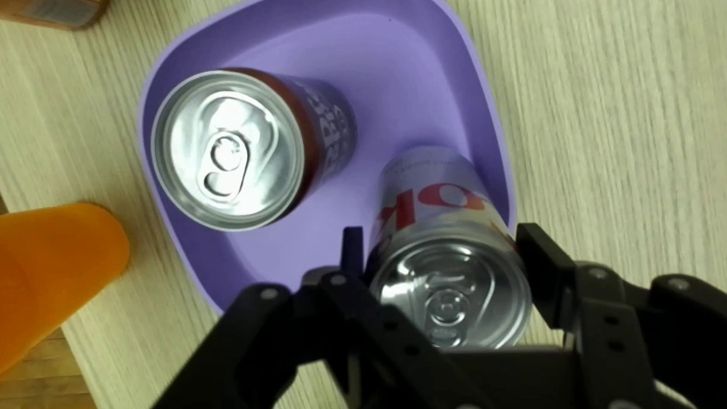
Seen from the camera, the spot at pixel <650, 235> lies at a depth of 9.4in.
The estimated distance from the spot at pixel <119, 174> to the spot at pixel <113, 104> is 1.7in.
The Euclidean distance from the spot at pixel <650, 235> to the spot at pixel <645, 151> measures 1.8in.
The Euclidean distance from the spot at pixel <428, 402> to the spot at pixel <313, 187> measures 4.1in.
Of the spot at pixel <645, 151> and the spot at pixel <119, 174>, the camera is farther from the spot at pixel <119, 174>.
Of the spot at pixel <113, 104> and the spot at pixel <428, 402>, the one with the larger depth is the spot at pixel <113, 104>.
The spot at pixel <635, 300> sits 4.8in from the camera.
